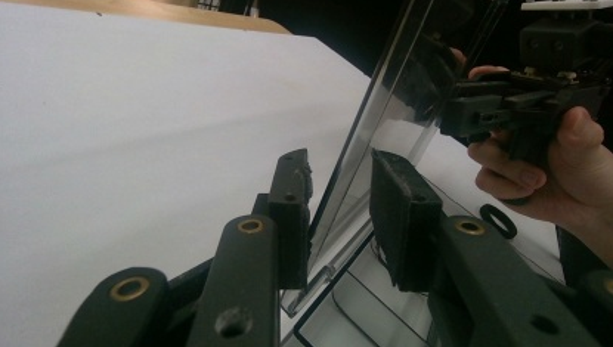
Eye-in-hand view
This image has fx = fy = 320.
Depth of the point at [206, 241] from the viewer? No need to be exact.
17 centimeters
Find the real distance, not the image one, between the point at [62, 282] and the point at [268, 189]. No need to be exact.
13 centimeters
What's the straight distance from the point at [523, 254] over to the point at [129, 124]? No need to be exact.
38 centimeters
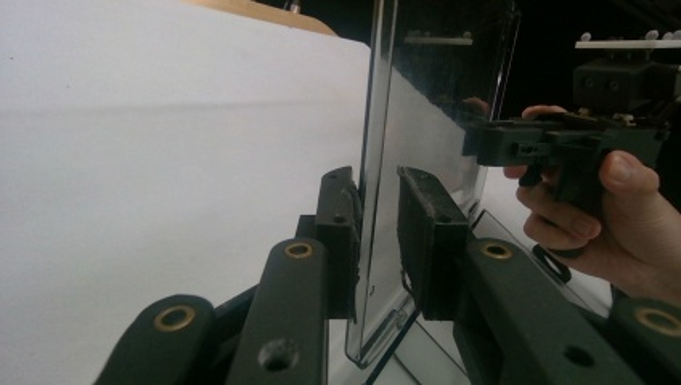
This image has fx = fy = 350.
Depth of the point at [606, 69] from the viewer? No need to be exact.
23 centimeters
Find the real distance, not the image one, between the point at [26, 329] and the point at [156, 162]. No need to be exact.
9 centimeters
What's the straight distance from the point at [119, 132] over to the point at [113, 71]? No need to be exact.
6 centimeters
